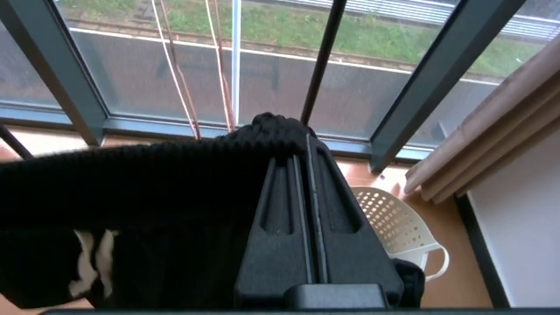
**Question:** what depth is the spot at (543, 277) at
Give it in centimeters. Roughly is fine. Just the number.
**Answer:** 110

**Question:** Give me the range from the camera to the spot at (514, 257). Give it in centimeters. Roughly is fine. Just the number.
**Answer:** 122

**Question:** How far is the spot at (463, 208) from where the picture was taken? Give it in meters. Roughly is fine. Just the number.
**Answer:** 1.49

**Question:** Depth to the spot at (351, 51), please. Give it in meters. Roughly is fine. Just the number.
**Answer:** 1.12

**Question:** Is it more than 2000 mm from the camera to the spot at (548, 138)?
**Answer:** No.

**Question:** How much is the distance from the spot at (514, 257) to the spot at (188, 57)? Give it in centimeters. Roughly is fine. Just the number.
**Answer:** 164

